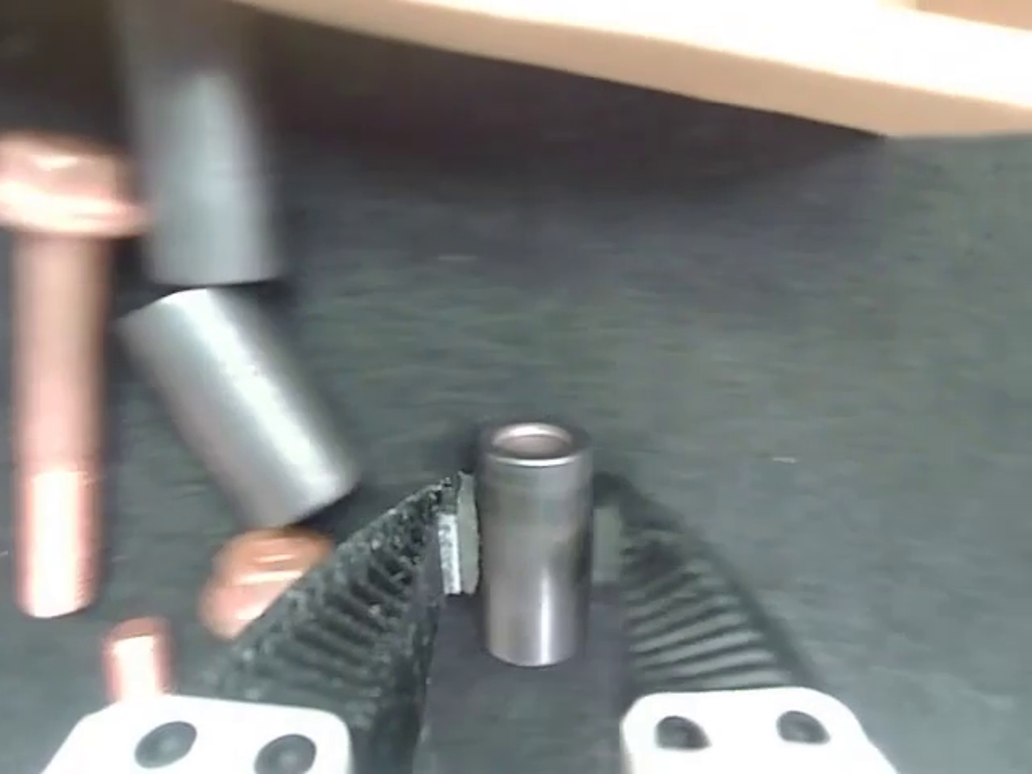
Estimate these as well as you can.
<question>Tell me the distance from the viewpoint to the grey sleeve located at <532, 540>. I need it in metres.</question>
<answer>0.107 metres</answer>
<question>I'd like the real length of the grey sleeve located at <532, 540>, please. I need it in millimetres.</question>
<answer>39 millimetres</answer>
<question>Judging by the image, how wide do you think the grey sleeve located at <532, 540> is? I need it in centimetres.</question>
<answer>1.6 centimetres</answer>
